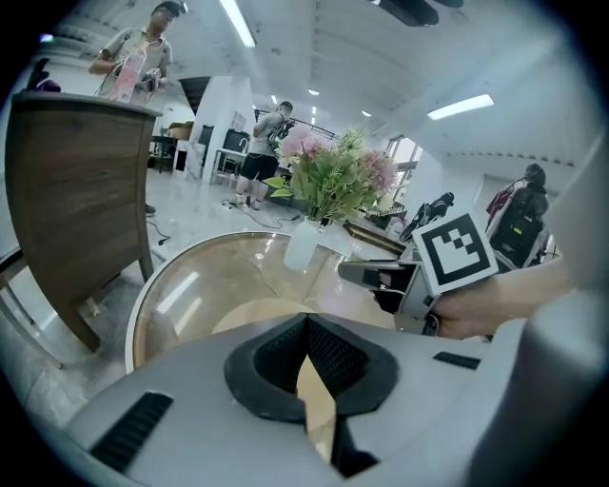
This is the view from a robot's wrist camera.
Q1. what depth is the vase at
A1. About 304 mm.

Q2. Guess how far pixel (x=236, y=177) is from the lens.
A2. About 2573 mm.

Q3. If I'm looking through this camera, how far away is pixel (x=210, y=195)?
A3. About 1932 mm.

